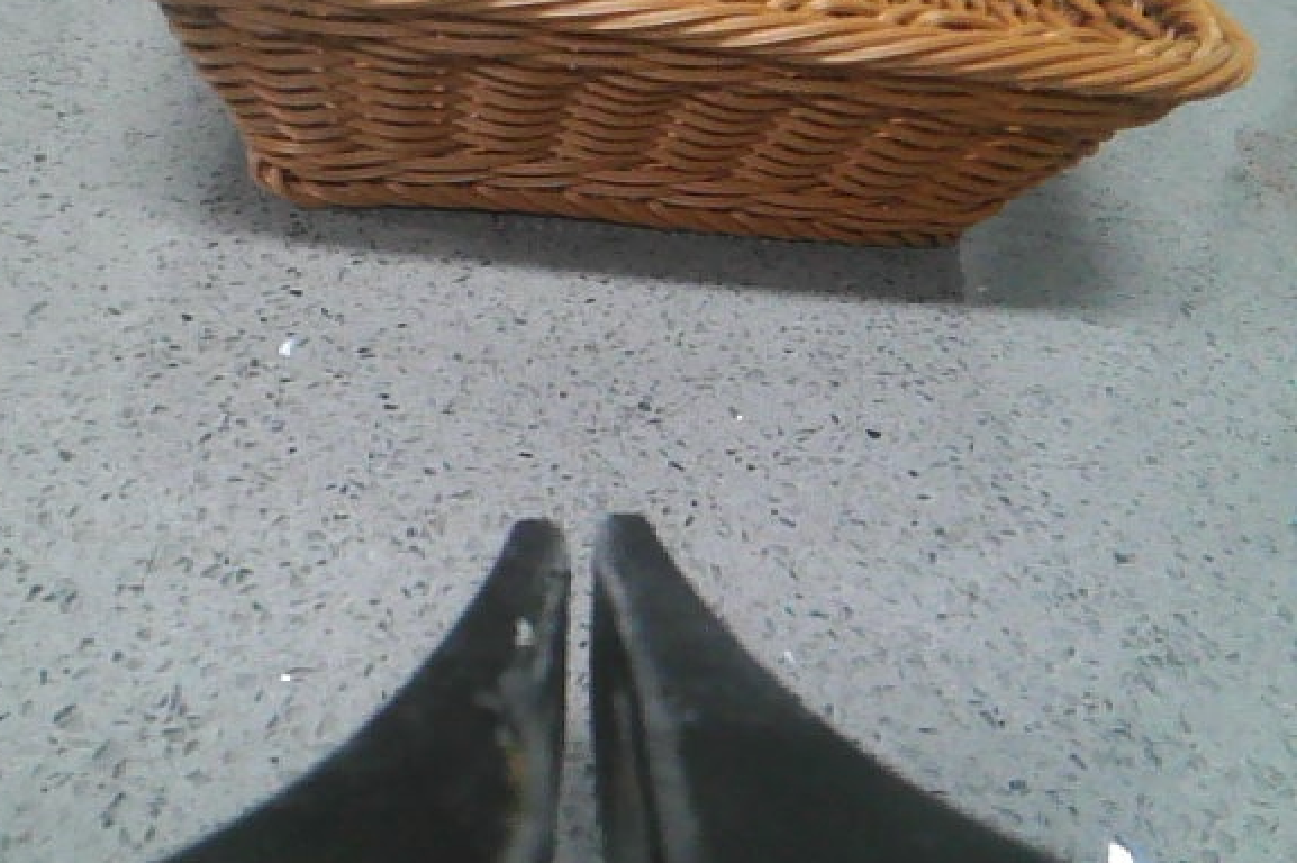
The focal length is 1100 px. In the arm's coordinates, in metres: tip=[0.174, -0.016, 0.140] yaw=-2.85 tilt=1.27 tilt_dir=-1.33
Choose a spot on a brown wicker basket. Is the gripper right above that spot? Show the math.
Brown wicker basket: pixel (648, 43)
Spot straight below the gripper: (518, 834)
Error right in the picture ≈ 0.010 m
Error up in the picture ≈ 0.121 m
Picture right, in the arm's axes = (cos(yaw), sin(yaw)) = (cos(-2.85), sin(-2.85)) = (-0.958, -0.287)
Picture up, in the arm's axes = (-sin(yaw), cos(yaw)) = (0.287, -0.958)
Move = error right * picture right + error up * picture up = 0.010 * (-0.958, -0.287) + 0.121 * (0.287, -0.958) = (0.025, -0.119) m
Target = tip + move = (0.174, -0.016) + (0.025, -0.119) = (0.199, -0.135) m
Distance to move = sqrt(0.025^2 + (-0.119)^2) = 0.122 m
Lined up (within 0.02 m)? 0.122 >= 0.02, so no
